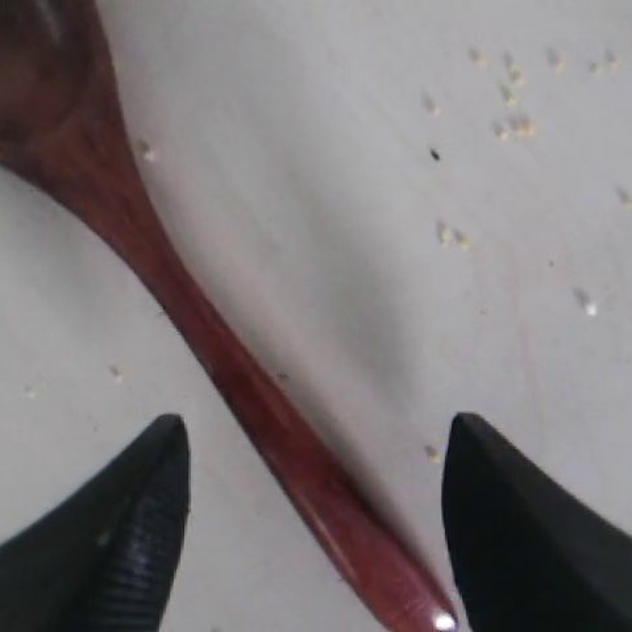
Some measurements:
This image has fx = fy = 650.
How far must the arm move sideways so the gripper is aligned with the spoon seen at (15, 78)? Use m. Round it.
0.06 m to the left
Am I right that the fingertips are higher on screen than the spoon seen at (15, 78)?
no
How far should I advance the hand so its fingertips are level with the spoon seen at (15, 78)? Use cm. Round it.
approximately 3 cm
